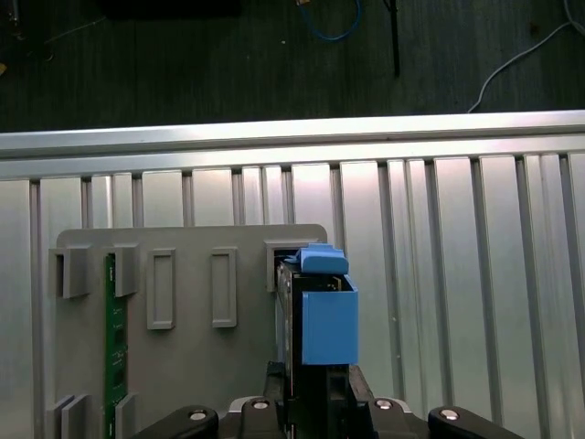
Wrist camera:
Input: If I'm looking through this camera, how far away is the point at (162, 97)? In millimetres, please. Format: JSON
Output: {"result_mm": 1114}
Input: I'm trying to figure out if the point at (185, 193) or the point at (102, 45) is closer to the camera. Which? Format: JSON
Output: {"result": "point at (185, 193)"}
Input: Please verify whether the lens is less than 2200mm from the point at (487, 88). Format: JSON
Output: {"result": true}
